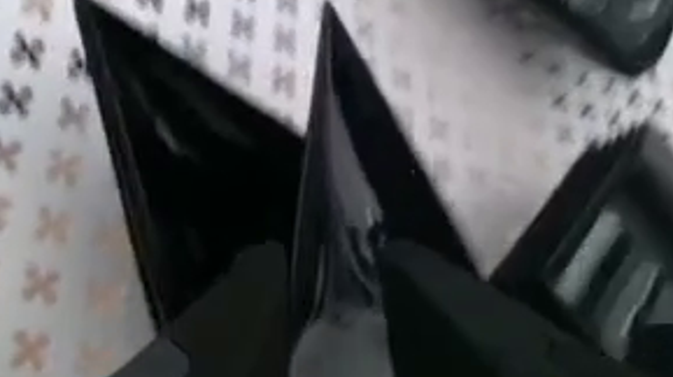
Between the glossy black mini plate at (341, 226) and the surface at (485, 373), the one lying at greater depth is the glossy black mini plate at (341, 226).
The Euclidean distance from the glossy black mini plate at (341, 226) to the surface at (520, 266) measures 6 cm.
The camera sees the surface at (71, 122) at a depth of 13 cm.
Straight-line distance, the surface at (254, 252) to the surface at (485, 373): 4 cm.
